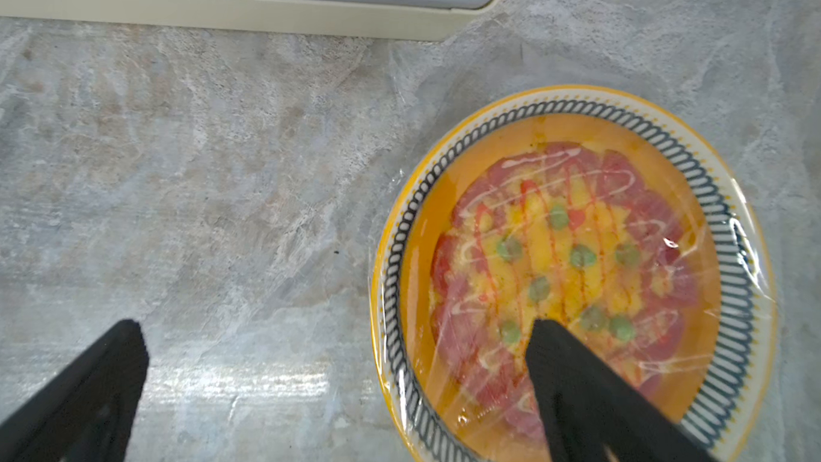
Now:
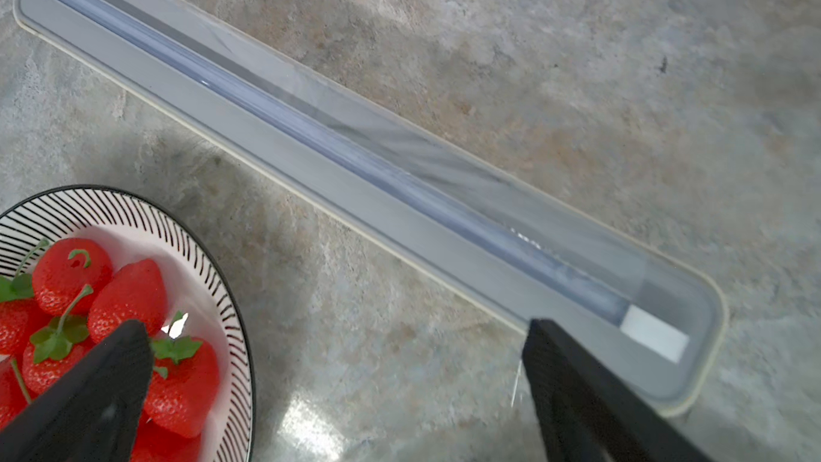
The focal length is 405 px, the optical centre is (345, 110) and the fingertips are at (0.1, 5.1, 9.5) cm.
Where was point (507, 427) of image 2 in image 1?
[406, 140]
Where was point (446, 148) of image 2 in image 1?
out of view
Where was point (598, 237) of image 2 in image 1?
out of view
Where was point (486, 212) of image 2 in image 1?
out of view
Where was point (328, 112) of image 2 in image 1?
out of view
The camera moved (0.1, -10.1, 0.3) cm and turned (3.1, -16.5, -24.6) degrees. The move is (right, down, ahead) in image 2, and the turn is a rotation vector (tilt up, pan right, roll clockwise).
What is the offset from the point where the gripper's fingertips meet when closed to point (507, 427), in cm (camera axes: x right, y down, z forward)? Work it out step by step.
Same point in image 1: (406, 140)
Lens distortion: small, but non-square pixels can throw off triangulation
Depth ≈ 21.5 cm
Right of the camera ≈ 8.7 cm
Down from the camera ≈ 15.7 cm
From the fingertips = (right, down, depth) - fingertips = (8.7, 15.7, 21.5) - (0.1, 5.1, 9.5) = (8.6, 10.6, 12.0) cm
Between the fingers? no
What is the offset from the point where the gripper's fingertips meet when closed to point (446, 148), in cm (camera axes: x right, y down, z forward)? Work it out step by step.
Same point in image 1: out of view, so can't triangulate
Depth ≈ 18.0 cm
Right of the camera = (x - centre x) × depth / focal length = (446 - 345) × 18.0 / 405 = 4.5 cm
Down from the camera = (y - centre y) × depth / focal length = (148 - 110) × 18.0 / 405 = 1.7 cm
From the fingertips = (right, down, depth) - fingertips = (4.5, 1.7, 18.0) - (0.1, 5.1, 9.5) = (4.4, -3.4, 8.5) cm
Between the fingers? no
